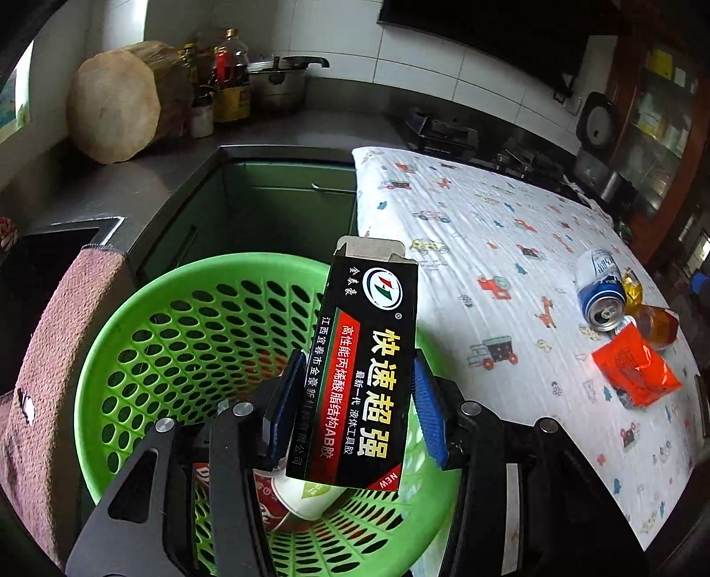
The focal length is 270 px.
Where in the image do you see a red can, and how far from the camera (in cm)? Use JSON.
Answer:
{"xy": [266, 497], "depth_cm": 19.5}

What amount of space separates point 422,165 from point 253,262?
1.308 ft

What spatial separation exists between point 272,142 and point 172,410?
538mm

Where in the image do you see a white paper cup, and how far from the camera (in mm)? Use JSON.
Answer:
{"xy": [306, 497], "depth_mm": 197}

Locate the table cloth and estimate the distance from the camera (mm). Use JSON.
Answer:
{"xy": [488, 231], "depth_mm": 348}

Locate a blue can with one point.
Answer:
(599,289)

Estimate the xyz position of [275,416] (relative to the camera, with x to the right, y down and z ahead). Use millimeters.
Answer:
(-25, 40, 74)

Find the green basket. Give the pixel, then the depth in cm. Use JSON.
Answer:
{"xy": [133, 337], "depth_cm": 16.7}

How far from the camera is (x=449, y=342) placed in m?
0.211

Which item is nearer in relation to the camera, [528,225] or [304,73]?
[528,225]

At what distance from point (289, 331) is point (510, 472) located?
0.787 feet

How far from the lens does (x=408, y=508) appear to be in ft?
0.413

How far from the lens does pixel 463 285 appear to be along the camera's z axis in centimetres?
26.0

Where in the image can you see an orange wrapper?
(635, 369)

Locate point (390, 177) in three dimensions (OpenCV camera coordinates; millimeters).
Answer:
(53, -174, 411)

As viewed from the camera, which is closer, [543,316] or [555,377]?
[555,377]

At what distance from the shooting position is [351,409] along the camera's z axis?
0.322ft

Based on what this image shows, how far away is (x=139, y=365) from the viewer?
17.3 centimetres

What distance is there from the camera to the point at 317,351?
111 millimetres

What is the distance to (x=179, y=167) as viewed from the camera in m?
0.399

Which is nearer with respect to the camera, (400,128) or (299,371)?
(299,371)

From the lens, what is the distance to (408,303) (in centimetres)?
12.7

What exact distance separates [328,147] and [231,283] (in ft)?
1.405
